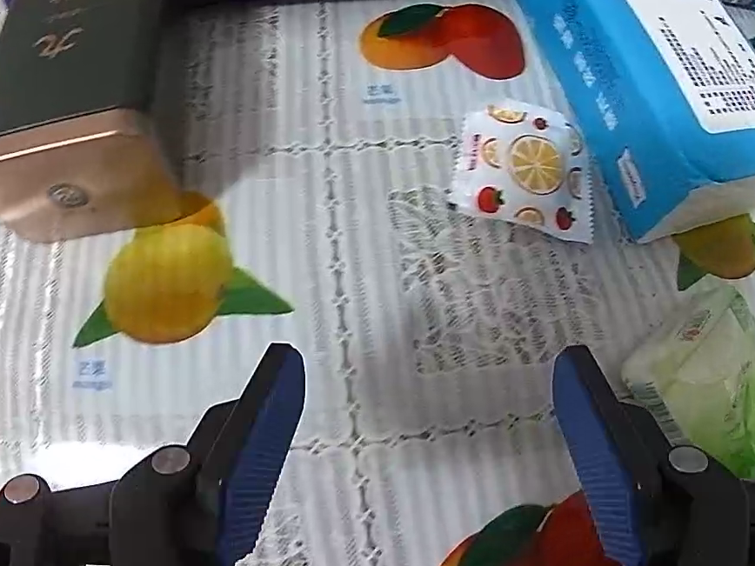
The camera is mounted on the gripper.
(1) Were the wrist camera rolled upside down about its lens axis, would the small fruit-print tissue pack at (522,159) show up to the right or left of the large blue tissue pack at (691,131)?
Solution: Right.
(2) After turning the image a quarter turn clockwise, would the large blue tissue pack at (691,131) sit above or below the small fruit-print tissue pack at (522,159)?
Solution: Below.
